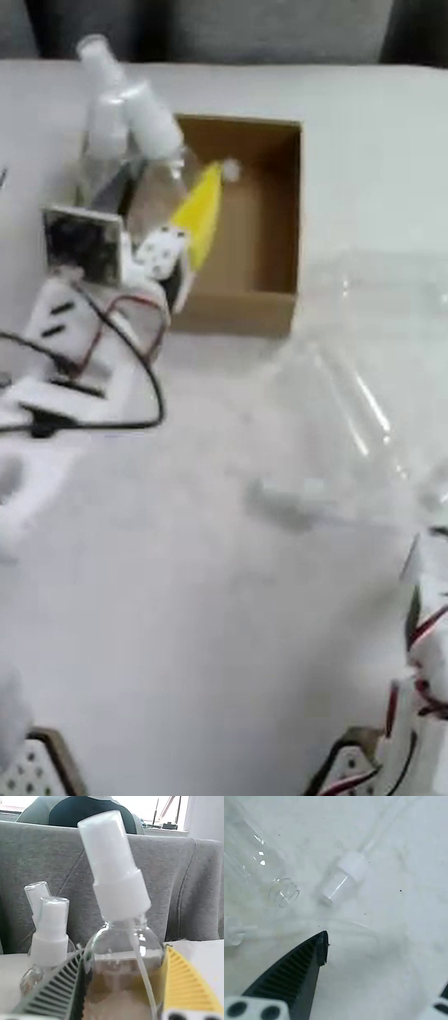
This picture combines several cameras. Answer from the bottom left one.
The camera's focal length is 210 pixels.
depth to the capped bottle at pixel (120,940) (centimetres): 10
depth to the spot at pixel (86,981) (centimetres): 10
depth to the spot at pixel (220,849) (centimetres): 42
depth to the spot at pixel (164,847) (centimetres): 36
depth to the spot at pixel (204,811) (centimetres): 203
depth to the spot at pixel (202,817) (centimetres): 204
